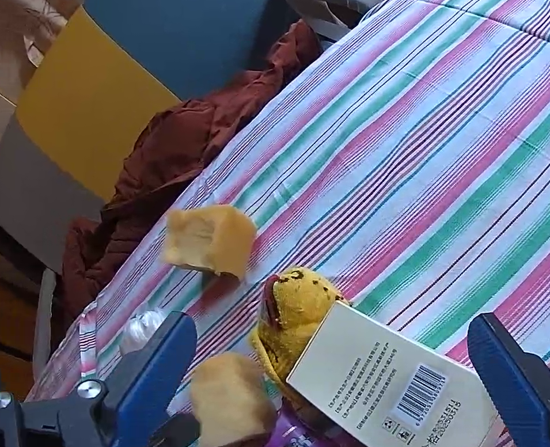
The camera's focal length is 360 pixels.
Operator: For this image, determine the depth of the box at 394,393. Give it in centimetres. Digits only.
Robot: 12.8
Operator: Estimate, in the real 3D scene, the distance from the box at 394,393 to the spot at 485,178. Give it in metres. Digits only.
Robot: 0.145
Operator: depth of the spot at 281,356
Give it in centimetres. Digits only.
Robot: 19.4
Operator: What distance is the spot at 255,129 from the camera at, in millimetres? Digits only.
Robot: 403
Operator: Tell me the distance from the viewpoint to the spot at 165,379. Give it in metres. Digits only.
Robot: 0.091
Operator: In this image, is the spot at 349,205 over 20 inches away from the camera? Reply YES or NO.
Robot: NO.
